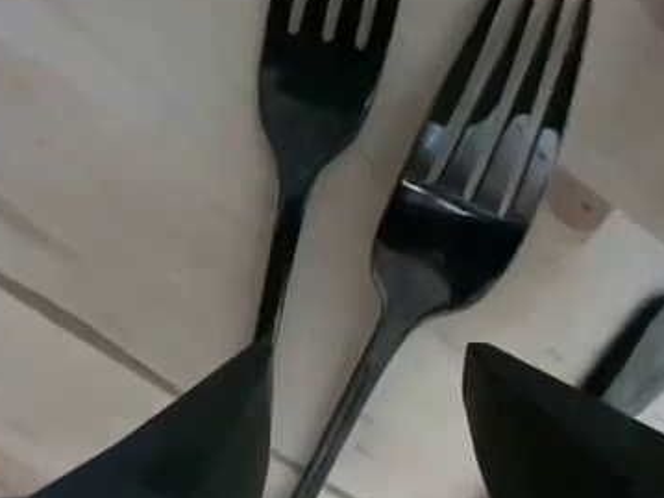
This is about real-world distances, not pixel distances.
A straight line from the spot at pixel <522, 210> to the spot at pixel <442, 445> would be 2.2 in long.
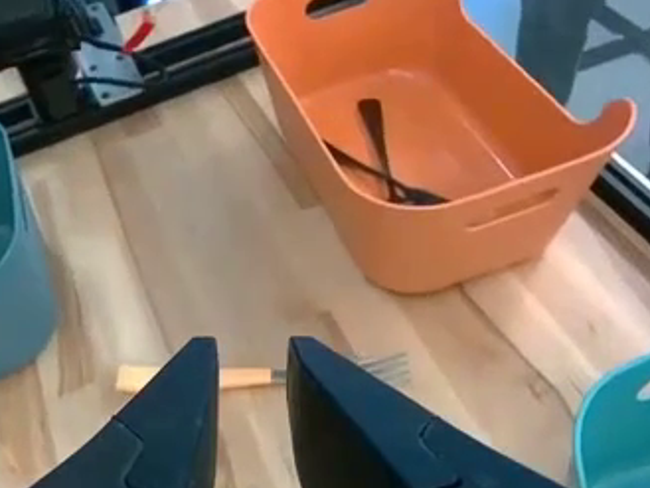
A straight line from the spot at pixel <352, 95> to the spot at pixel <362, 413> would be 22.3 in long.
